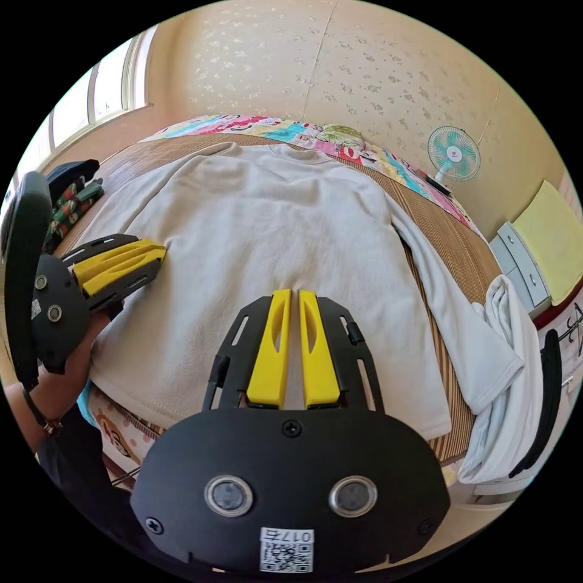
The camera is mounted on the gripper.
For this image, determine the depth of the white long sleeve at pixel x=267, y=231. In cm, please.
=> Somewhere near 21.0 cm.
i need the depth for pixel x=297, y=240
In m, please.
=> Depth: 0.211 m.
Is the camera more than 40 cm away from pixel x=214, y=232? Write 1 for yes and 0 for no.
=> 0
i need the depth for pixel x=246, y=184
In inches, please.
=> Estimated at 10.1 in.
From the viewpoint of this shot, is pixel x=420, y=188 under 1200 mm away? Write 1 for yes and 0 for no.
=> 1
